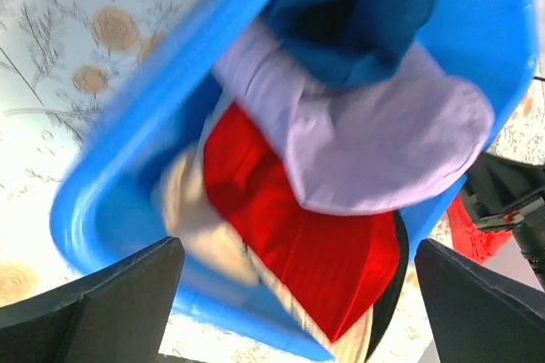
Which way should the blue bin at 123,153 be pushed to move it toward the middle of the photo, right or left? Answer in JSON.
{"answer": "right"}

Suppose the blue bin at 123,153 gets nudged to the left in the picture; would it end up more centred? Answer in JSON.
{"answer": "no"}

